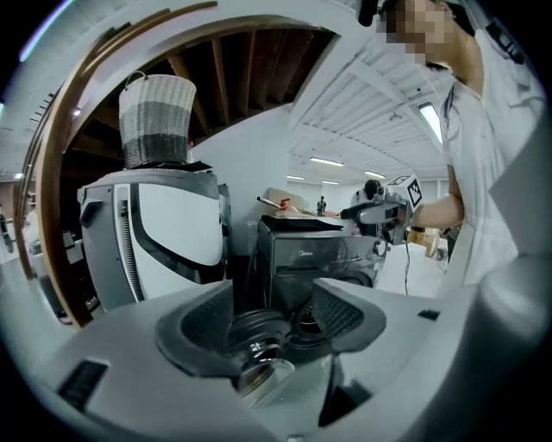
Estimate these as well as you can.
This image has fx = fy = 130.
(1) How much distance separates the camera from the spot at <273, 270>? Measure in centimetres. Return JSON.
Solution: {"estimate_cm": 40}
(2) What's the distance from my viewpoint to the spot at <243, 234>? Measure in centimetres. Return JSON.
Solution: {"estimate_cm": 185}
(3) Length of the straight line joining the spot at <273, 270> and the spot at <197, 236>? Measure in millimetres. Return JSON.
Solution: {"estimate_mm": 309}
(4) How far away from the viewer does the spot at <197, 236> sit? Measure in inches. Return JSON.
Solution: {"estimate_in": 18}
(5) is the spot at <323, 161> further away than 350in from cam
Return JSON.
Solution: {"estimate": false}
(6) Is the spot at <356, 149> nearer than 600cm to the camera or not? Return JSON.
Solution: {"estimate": true}
